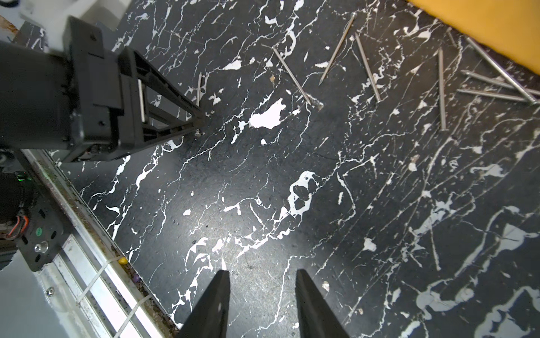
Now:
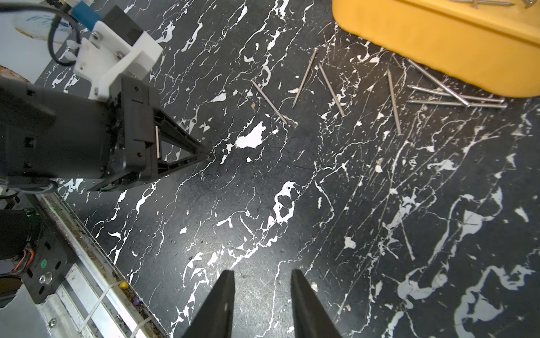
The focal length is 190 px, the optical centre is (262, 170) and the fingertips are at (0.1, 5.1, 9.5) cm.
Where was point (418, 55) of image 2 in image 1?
[483, 32]
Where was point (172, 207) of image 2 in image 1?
[175, 186]
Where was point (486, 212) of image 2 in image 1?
[531, 228]
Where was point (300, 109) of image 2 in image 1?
[328, 88]
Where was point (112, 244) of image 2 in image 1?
[110, 218]
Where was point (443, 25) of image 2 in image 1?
out of view
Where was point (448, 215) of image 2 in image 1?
[486, 227]
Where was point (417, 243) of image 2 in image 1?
[445, 253]
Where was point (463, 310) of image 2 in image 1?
[485, 328]
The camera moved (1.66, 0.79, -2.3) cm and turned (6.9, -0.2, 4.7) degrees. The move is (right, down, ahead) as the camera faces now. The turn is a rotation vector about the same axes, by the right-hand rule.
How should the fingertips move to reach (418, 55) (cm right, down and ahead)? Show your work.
In image 1: (483, 32)
Lens distortion: small
Corrected for the turn = (483, 32) rotated by (-6.9, 0.2, -4.7) degrees = (457, 48)
Disparity in x = 457 - 418 = 39 px
Pixels from centre = 457 - 262 = 195 px
Depth = (focal length · move right - pixels from centre · move ahead) / disparity = (190 · 1.66 - 195 · (-2.3)) / 39 = (315.4 - (-448.5)) / 39 = 763.9 / 39 = 19.6 cm
Right of the camera ≈ 16.2 cm
Down from the camera ≈ -11.2 cm
Offset = (right, down, depth) - fingertips = (16.2, -11.2, 19.6) - (0.1, 5.1, 9.5) = (16.1, -16.3, 10.1) cm
Between the fingers? no
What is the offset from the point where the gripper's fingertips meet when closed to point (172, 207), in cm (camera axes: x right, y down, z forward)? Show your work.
In image 1: (175, 186)
Lens distortion: small, but non-square pixels can throw off triangulation
Estimated depth ≈ 23.5 cm
Right of the camera ≈ -11.2 cm
Down from the camera ≈ 4.2 cm
Offset = (right, down, depth) - fingertips = (-11.2, 4.2, 23.5) - (0.1, 5.1, 9.5) = (-11.3, -0.9, 14.0) cm
Between the fingers? no
